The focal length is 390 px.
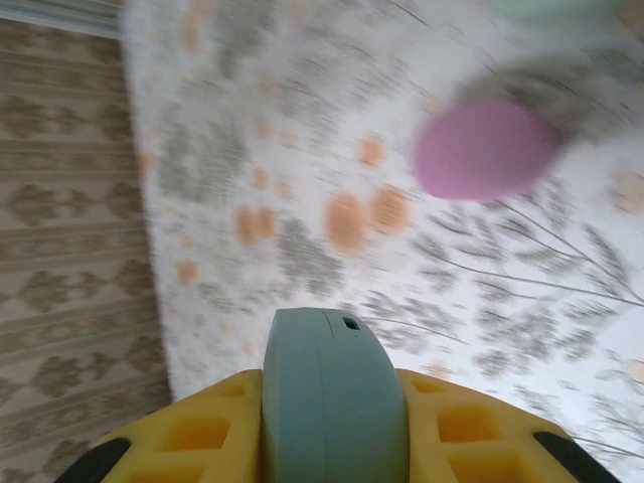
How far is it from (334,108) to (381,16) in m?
0.062

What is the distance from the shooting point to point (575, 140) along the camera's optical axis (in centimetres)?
15.4

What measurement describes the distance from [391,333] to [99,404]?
2.127ft

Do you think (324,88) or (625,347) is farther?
(324,88)

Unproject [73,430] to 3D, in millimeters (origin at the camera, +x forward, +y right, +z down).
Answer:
(649, -419, 316)

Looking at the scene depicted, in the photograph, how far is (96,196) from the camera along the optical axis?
686mm

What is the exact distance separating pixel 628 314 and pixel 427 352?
0.103 m

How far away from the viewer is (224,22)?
0.372m

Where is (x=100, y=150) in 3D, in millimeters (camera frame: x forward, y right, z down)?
(693, -400, -161)

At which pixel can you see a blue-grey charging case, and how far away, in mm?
(327,403), 70 mm

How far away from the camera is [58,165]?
65.4 centimetres

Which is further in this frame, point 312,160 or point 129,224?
point 129,224

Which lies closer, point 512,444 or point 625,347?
point 512,444

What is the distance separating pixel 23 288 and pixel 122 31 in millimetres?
480

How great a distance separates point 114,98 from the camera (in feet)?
2.329

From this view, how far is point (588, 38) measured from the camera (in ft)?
0.481

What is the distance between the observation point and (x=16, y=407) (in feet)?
1.989

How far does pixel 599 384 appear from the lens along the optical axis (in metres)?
0.157
